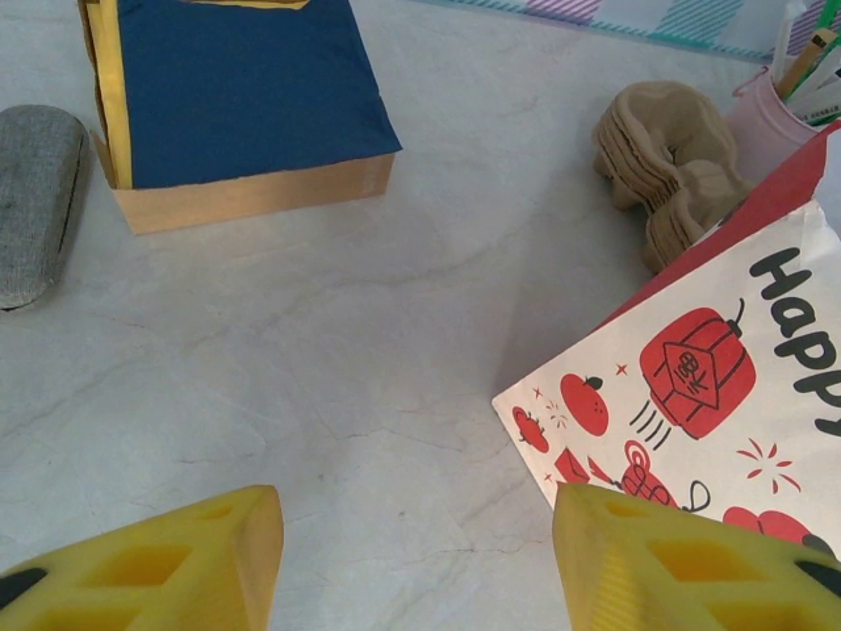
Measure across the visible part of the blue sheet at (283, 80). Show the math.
Real size ≈ 19.6 cm
Opposite edges: (127, 95), (371, 73)
Apparent size = √((371 − 127)² + (95 − 73)²) = 245 px
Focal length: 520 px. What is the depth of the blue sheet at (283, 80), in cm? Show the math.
Distance = focal length × real size / apparent size = 520 × 19.6 / 245 = 41.6 cm
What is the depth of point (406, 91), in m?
0.509
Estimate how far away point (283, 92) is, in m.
0.429
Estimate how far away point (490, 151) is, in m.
0.501
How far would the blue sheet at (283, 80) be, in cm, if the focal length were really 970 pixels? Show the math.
Distance = focal length × real size / apparent size = 970 × 19.6 / 245 = 77.6 cm
